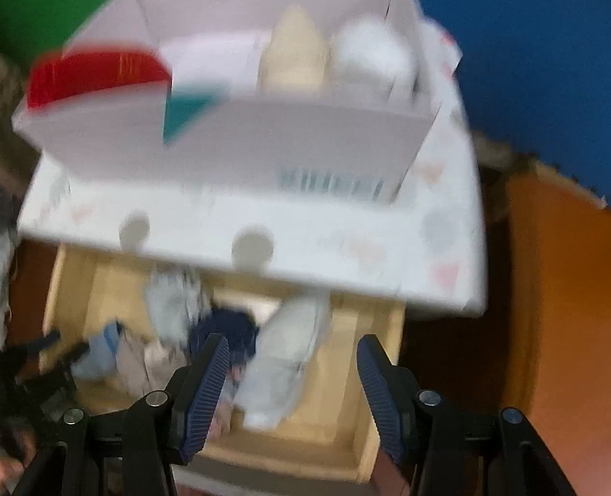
Work out which of the spot at (233, 246) and the white box seen at (245, 130) is closer to the camera. The white box seen at (245, 130) is closer.
Depth comparison between the spot at (373, 317) and the beige roll seen at (293, 52): which is farther? It would be the spot at (373, 317).
Checking: how far is the drawer seen at (339, 387) from my camera right now? No need to be exact. Its depth is about 31cm.
How far is the drawer seen at (339, 387) from the white roll seen at (370, 52)? No need to be exact. Somewhere around 32cm.
distance camera the red roll seen at (90, 77)
No need to be exact. It's 14cm away.
Work out how far the white roll seen at (370, 52) is from the camera's viewpoint. No need to be exact. It's about 13cm away.
